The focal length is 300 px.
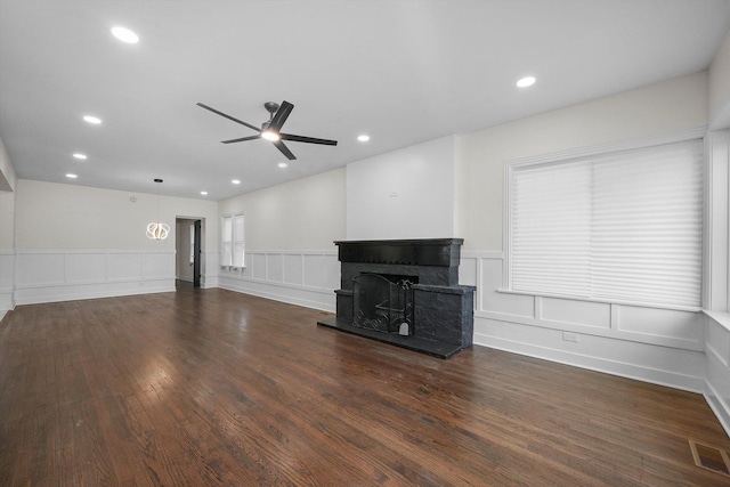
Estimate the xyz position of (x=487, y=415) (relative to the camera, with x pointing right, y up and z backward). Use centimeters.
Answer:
(93, -131, -231)

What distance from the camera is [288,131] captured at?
3973 millimetres

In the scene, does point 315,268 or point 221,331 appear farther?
point 315,268

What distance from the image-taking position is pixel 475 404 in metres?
2.48

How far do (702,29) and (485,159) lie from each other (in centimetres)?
201

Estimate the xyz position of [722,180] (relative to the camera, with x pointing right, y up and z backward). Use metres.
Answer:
(2.95, 0.52, -2.50)

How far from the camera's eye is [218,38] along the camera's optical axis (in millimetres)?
2203

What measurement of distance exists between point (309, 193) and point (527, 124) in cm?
427

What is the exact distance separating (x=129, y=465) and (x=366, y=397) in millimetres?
1608

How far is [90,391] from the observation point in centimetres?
266

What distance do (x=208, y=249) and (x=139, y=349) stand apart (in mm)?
6300

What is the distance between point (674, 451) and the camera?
1930 millimetres

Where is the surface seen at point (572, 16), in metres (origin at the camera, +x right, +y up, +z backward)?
(1.38, 1.52, -2.03)

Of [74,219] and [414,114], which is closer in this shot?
[414,114]

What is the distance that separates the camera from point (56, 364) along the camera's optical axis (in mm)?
3283

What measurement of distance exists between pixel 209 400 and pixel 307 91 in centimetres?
292

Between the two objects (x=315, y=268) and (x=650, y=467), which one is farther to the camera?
(x=315, y=268)

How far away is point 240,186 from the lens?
747 centimetres

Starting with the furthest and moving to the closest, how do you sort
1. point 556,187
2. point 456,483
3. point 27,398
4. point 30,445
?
point 556,187 → point 27,398 → point 30,445 → point 456,483

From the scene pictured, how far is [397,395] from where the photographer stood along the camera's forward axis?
2.62m

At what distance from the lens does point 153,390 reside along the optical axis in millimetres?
2676

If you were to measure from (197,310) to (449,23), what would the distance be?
20.6ft

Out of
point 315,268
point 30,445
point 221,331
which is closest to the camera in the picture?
point 30,445
